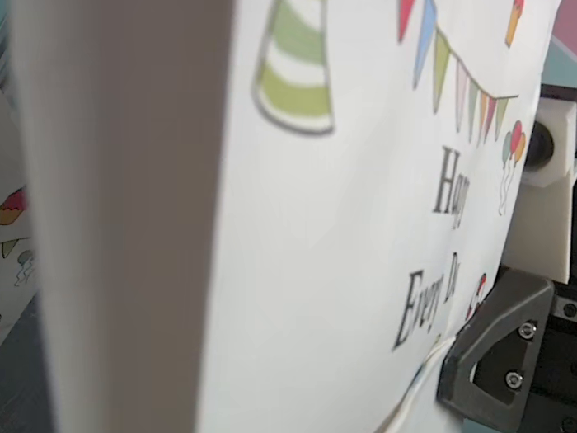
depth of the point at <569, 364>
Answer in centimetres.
I'd say 22.2 centimetres.
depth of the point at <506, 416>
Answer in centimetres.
I'd say 20.0 centimetres.
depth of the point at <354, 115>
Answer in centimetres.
I'd say 5.9 centimetres.
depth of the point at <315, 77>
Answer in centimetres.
I'd say 5.1 centimetres.
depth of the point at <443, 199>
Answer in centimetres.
I'd say 10.4 centimetres.
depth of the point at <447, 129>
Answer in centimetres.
I'd say 9.6 centimetres.
